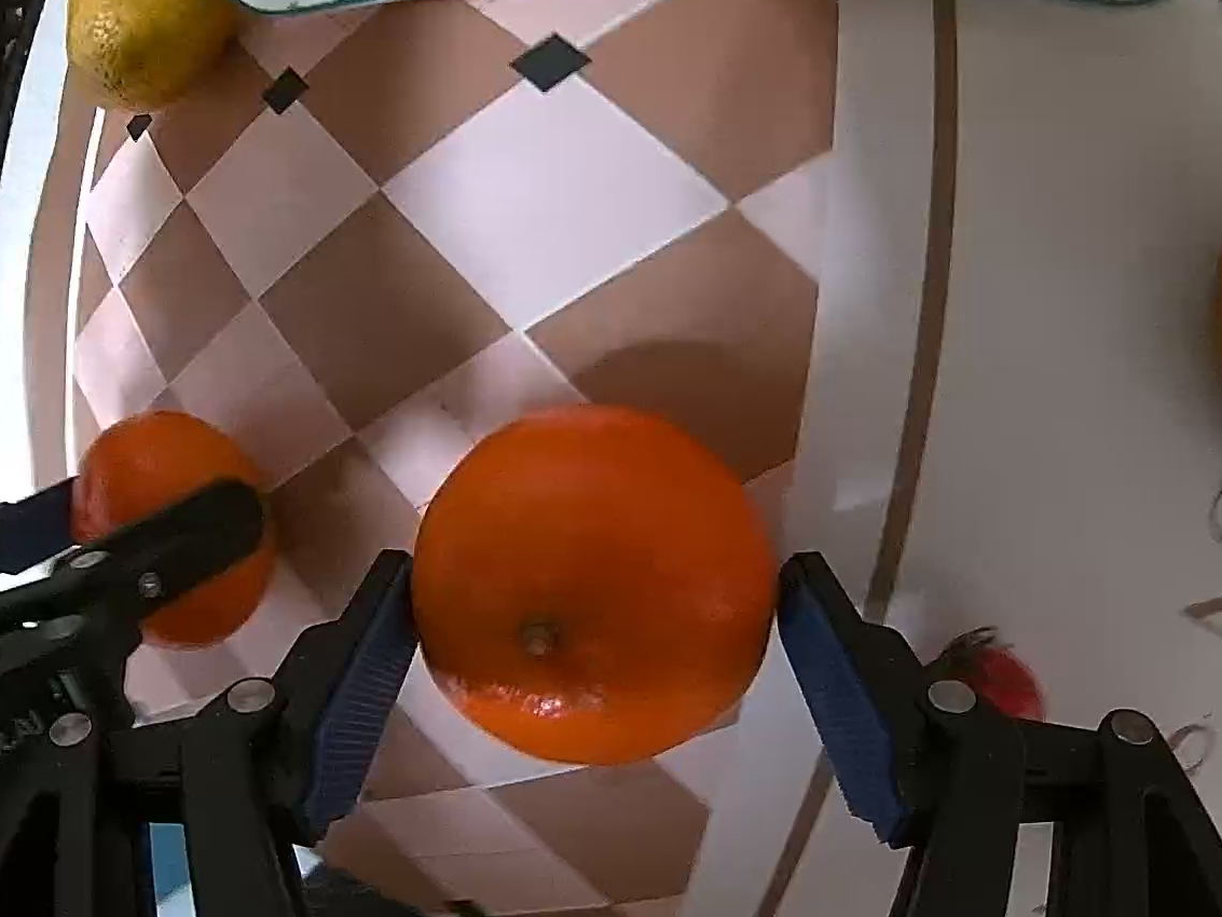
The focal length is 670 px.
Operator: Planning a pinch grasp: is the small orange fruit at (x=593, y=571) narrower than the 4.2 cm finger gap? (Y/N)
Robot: N.
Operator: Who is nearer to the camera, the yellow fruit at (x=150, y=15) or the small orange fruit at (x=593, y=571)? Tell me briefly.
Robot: Should be the small orange fruit.
